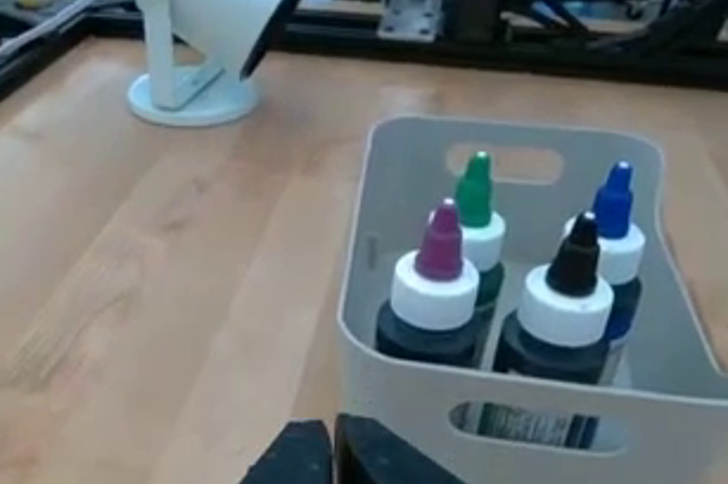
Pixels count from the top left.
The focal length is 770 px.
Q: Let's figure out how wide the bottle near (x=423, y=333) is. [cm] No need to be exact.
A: 3
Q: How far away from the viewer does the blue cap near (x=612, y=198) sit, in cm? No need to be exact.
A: 26
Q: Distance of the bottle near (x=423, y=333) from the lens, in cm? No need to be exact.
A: 25
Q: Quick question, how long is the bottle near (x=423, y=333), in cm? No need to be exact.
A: 4
